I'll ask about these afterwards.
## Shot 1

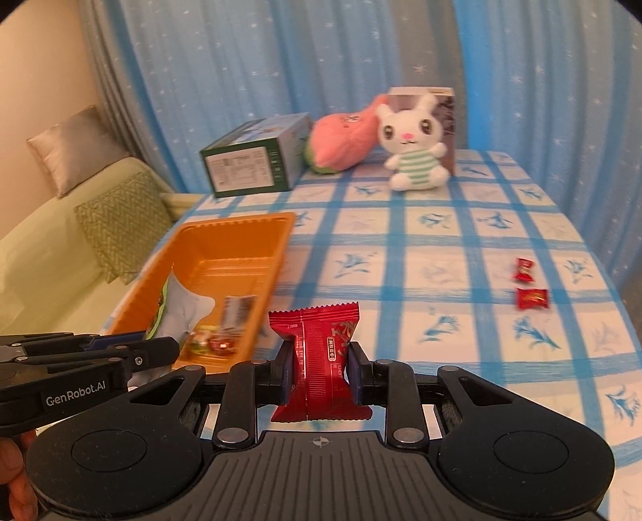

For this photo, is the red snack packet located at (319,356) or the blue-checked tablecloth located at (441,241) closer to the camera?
the red snack packet
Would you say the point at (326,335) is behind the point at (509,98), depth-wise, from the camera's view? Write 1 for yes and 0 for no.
0
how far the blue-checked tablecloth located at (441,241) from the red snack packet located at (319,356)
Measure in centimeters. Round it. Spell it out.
thirty-six centimetres
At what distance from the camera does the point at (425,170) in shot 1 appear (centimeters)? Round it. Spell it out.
fifty-one centimetres
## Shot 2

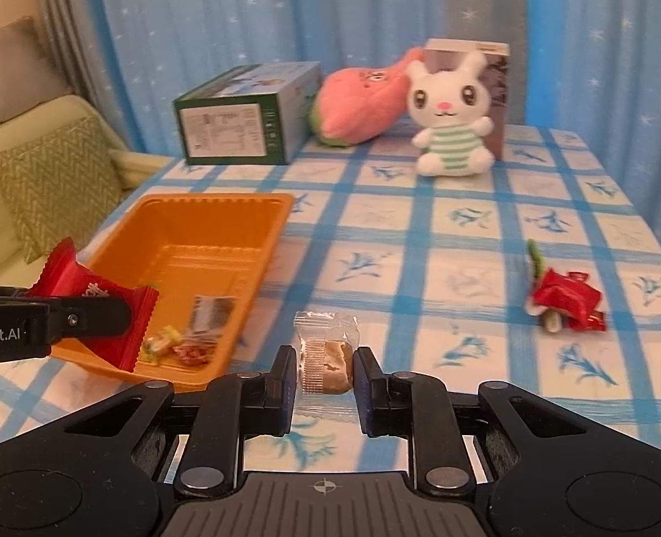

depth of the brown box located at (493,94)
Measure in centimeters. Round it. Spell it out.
fifty-eight centimetres
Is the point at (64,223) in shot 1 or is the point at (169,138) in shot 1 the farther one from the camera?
the point at (169,138) in shot 1
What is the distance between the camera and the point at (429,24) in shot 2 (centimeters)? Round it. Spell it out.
seventy-nine centimetres
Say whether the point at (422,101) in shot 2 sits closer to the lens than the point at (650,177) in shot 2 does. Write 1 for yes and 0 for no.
1
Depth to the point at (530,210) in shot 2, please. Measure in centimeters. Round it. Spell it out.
fifty-two centimetres
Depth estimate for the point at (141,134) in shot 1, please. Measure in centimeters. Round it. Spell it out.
one hundred nineteen centimetres
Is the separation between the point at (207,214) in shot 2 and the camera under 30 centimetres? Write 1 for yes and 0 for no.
0
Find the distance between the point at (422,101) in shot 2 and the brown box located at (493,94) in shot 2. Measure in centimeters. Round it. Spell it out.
twelve centimetres
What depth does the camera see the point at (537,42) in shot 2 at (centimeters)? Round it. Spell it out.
sixty-nine centimetres
